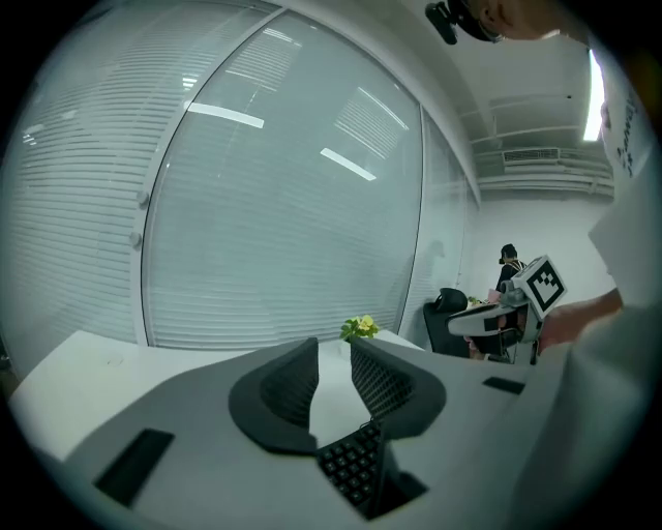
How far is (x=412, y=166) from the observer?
29.31 inches

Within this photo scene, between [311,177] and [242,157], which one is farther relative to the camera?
[311,177]

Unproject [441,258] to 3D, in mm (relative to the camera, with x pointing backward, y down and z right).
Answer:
(-1059, -34, 843)

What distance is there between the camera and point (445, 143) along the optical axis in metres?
1.034

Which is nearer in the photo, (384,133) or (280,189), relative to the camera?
(280,189)

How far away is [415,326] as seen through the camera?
3.133 ft

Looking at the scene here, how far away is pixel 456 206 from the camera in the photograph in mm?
1205

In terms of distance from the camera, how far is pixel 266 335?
43.8 cm

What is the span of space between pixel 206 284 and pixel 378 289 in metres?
0.647

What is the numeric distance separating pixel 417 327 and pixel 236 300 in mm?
1106

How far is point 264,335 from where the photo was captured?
1.426 ft

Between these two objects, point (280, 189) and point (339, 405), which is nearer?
point (339, 405)

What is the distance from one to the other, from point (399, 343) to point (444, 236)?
0.923 metres

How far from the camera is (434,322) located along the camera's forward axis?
91.6 cm

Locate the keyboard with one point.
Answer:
[358,466]

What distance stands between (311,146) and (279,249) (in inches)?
13.82

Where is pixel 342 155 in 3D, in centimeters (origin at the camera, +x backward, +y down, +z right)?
(-50.3, -39.0, 4.1)

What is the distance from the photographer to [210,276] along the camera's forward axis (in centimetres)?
33.8
